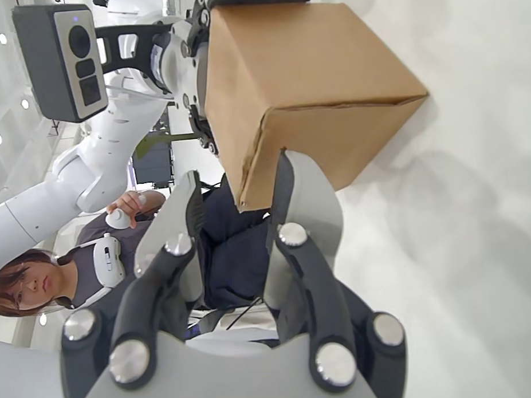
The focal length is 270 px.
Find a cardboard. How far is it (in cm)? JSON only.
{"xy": [305, 78], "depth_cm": 11.3}
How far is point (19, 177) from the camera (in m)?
5.405
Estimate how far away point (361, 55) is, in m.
0.127
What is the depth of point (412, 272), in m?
0.141
